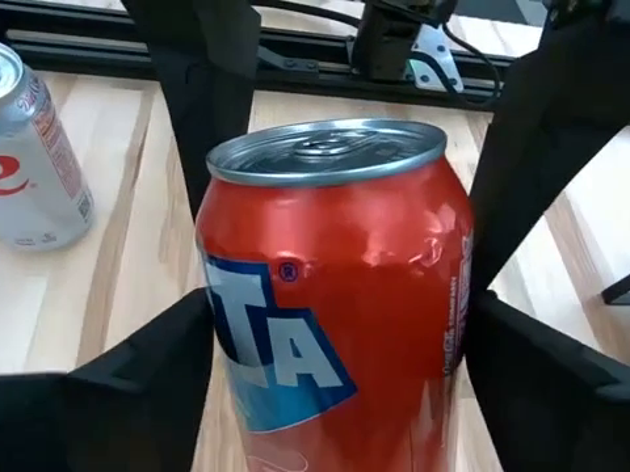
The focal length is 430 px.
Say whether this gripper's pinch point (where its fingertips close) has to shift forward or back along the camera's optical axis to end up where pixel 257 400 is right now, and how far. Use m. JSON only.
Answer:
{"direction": "back", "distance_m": 0.022}

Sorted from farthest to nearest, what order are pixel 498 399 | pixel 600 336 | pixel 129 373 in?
pixel 600 336 → pixel 498 399 → pixel 129 373

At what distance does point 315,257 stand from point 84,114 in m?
0.361

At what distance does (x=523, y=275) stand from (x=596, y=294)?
63mm

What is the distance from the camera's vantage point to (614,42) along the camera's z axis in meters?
0.077

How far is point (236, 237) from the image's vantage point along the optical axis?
0.250 ft

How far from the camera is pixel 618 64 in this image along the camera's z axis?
79mm

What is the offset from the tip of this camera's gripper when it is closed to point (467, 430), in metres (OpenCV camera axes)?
(0.090, 0.104, 0.161)

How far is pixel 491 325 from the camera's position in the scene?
8.8 centimetres

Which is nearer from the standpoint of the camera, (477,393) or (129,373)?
(129,373)

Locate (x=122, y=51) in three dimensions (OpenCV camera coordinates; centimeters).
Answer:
(-17.5, -16.7, 37.9)

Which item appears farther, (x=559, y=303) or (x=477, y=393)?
(x=559, y=303)

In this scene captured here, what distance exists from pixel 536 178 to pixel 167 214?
0.273 metres

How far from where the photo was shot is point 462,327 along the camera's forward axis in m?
0.090

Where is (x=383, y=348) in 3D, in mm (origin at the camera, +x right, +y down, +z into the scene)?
(12, 20, 77)

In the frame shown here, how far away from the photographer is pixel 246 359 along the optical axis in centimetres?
8.4

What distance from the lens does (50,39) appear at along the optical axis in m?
0.371

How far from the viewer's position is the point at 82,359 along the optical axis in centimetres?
24.9

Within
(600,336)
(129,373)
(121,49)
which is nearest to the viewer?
(129,373)

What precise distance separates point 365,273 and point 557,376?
0.036m

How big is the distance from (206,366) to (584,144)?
0.091m

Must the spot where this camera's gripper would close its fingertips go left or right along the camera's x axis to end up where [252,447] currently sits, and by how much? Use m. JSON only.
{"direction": "left", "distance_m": 0.022}

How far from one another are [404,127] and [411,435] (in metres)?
0.065

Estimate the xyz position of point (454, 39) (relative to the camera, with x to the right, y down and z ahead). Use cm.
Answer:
(14.4, -20.3, 44.2)

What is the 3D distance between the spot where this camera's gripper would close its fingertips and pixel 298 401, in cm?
3.2

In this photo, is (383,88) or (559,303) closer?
(559,303)

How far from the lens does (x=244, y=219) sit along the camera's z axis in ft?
0.248
